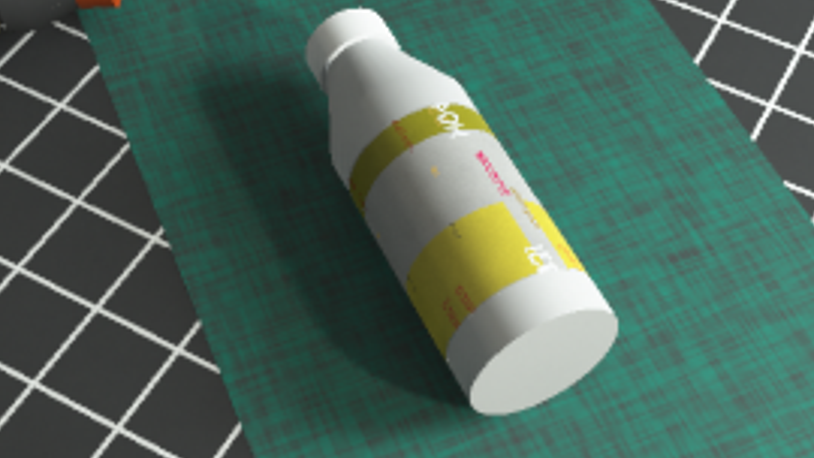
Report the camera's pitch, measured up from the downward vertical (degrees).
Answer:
37
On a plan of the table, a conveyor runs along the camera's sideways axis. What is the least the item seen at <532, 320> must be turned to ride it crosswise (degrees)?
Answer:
26
